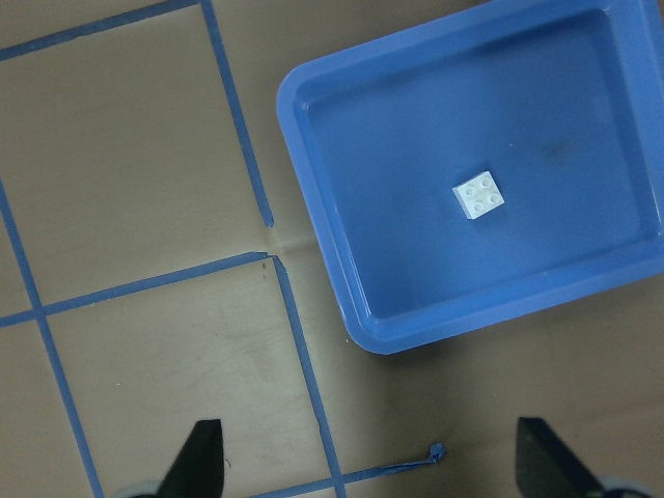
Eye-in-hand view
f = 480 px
Q1. how far in front of the tool tip is the white block, along the approach
A. 129.7 cm
B. 60.4 cm
C. 28.1 cm
A1. C

Q2. From what the wrist cam shows, up or down to be dead-on the white block?
A. down
B. up
A2. B

Q3. If the gripper were to line up with the white block, would it shift left or right?
A. right
B. left
A3. A

